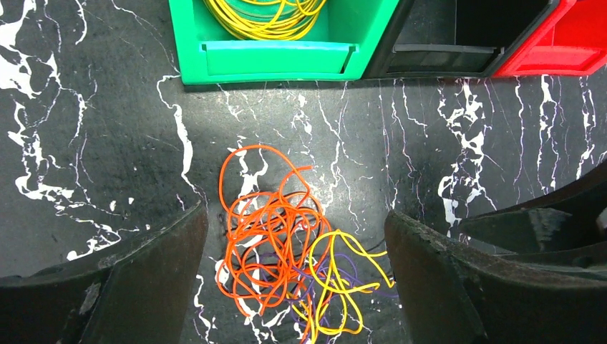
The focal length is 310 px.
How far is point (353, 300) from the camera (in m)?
0.282
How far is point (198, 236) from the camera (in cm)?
13.6
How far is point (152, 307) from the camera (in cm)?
9.4
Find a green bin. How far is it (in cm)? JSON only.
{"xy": [329, 56], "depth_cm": 19.8}
